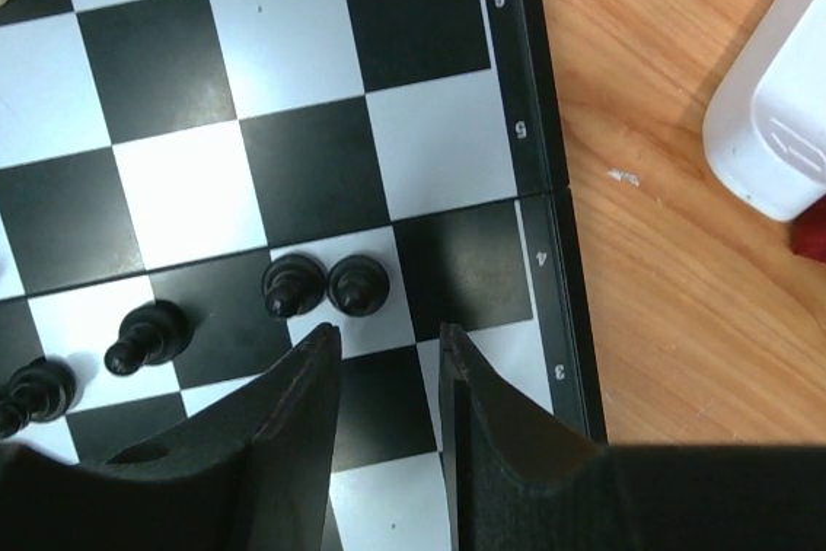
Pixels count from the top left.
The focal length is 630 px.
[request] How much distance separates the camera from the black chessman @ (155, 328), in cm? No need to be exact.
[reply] 15 cm
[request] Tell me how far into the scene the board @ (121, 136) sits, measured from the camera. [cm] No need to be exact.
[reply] 15 cm
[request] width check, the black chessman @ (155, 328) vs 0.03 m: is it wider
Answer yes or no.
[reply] no
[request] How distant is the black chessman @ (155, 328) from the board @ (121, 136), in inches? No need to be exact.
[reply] 2 in
